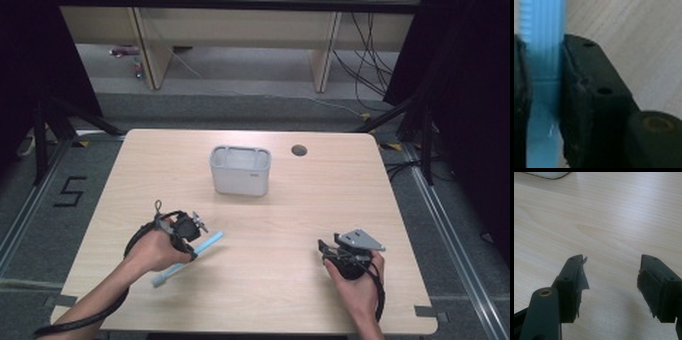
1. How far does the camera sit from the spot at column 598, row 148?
3.1 inches
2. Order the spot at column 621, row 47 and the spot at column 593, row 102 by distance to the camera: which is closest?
the spot at column 593, row 102
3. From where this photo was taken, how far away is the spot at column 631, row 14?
5.2 inches
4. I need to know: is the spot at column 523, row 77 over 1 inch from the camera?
yes
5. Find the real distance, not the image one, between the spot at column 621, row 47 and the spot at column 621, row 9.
0.5 inches
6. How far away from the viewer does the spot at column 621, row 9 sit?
5.2 inches
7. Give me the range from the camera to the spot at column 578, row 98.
3.3 inches
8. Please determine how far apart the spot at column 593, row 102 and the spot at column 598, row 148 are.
0.4 inches
